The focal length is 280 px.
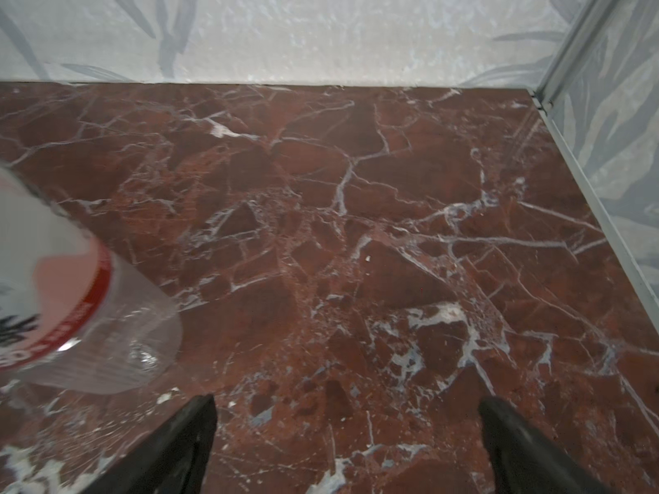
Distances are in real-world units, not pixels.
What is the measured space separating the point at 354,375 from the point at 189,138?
335 mm

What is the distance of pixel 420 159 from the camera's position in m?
0.34

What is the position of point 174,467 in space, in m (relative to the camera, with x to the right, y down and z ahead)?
(-0.042, 0.056, 0.077)

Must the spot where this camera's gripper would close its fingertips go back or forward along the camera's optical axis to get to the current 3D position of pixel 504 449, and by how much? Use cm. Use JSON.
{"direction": "back", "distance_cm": 1.7}

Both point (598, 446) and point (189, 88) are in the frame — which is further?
point (189, 88)

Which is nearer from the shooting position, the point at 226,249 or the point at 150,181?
the point at 226,249

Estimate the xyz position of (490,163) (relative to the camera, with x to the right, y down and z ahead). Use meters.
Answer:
(0.198, -0.095, 0.329)

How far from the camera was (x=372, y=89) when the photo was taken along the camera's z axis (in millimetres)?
410

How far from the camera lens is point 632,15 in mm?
317

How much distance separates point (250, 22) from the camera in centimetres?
40.0

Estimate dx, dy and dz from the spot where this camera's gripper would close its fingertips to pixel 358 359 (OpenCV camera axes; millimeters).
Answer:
(19, 34, 130)

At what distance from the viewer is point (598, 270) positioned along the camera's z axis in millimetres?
255

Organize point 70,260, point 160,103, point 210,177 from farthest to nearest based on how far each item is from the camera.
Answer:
point 160,103, point 210,177, point 70,260

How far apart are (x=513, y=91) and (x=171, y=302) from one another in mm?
510

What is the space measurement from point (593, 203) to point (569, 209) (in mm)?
32

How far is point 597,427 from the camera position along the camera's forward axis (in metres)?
0.19

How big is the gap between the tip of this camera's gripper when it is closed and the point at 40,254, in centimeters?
14.0

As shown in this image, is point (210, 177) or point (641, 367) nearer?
point (641, 367)

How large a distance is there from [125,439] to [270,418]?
103 millimetres

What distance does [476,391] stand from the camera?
0.686 feet

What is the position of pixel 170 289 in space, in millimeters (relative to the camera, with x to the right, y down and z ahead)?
(-145, 36, 264)

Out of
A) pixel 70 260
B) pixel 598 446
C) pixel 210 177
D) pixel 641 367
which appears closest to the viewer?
pixel 70 260

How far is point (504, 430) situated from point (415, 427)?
0.14 m

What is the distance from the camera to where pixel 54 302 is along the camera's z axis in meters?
0.13

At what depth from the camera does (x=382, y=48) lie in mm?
413

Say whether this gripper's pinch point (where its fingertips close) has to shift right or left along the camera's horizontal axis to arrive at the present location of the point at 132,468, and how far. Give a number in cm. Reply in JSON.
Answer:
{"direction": "left", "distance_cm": 5.1}

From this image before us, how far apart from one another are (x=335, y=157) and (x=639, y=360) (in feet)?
1.11
